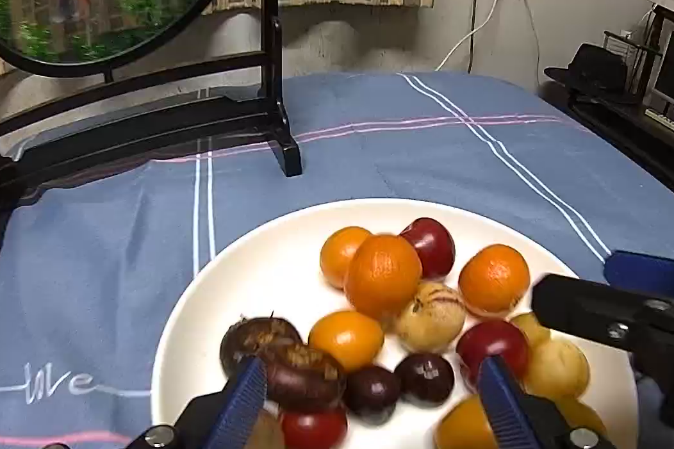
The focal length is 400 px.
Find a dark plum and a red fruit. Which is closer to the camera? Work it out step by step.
Dark plum: pixel (424, 377), depth ≈ 18.1 cm
Red fruit: pixel (432, 247), depth ≈ 23.9 cm
Depths: 18.1 < 23.9
Answer: dark plum
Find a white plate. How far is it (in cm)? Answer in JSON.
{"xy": [216, 300], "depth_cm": 21.5}
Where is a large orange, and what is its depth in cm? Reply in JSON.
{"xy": [383, 273], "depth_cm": 19.9}
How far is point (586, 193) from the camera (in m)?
0.36
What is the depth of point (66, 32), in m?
0.24
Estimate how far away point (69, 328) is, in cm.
20.4
